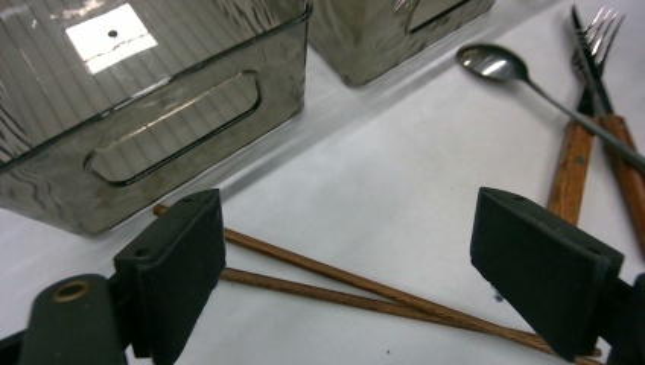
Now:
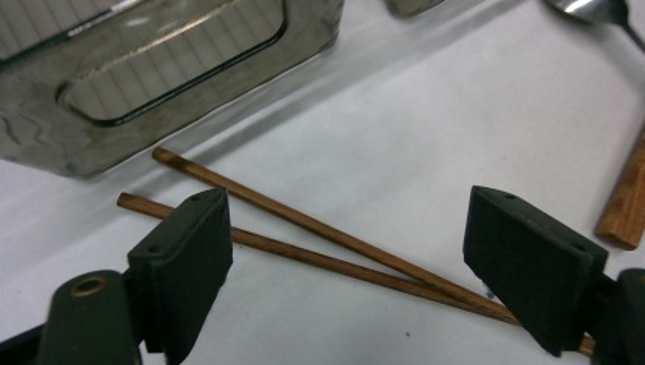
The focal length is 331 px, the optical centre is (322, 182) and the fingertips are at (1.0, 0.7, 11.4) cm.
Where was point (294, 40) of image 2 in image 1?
[268, 110]
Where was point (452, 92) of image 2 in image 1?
[402, 140]
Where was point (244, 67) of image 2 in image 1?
[228, 134]
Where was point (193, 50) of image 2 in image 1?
[187, 124]
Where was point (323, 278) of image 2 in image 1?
[307, 306]
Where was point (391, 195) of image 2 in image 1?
[360, 228]
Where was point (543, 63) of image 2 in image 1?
[472, 112]
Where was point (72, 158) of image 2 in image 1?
[84, 218]
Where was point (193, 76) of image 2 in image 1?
[187, 143]
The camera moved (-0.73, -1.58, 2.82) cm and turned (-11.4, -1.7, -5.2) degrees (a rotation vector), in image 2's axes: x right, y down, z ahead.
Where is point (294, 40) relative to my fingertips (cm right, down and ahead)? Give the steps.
In image 1: (268, 110)
Lens distortion: small
Without the rotation = (268, 110) rotated by (11.4, 1.7, 5.2) degrees = (285, 33)
Parallax in x = 285 - 294 = -9 px, too small to triangulate
Depth ≈ 14.9 cm
Right of the camera = (x - centre x) × depth / focal length = (294 - 322) × 14.9 / 331 = -1.3 cm
Down from the camera = (y - centre y) × depth / focal length = (40 - 182) × 14.9 / 331 = -6.4 cm
Offset = (right, down, depth) - fingertips = (-1.3, -6.4, 14.9) - (1.0, 0.7, 11.4) = (-2.3, -7.1, 3.5) cm
Is that point where the fingertips would close? no
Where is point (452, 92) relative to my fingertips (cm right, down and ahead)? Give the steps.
In image 1: (402, 140)
Lens distortion: small
Without the rotation = (402, 140) rotated by (11.4, 1.7, 5.2) degrees = (423, 78)
Parallax in x = 423 - 452 = -29 px
Pixels from centre = 423 - 322 = 101 px
Depth = (focal length × move right - pixels from centre × move ahead) / parallax = (331 × (-0.73) - 101 × 2.82) / (-29) = (-241.63 - 284.82) / (-29) = -526.45 / (-29) = 18.2 cm
Right of the camera = (x - centre x) × depth / focal length = (452 - 322) × 18.2 / 331 = 7.1 cm
Down from the camera = (y - centre y) × depth / focal length = (92 - 182) × 18.2 / 331 = -4.9 cm
Offset = (right, down, depth) - fingertips = (7.1, -4.9, 18.2) - (1.0, 0.7, 11.4) = (6.1, -5.6, 6.8) cm
Is that point where the fingertips would close? no
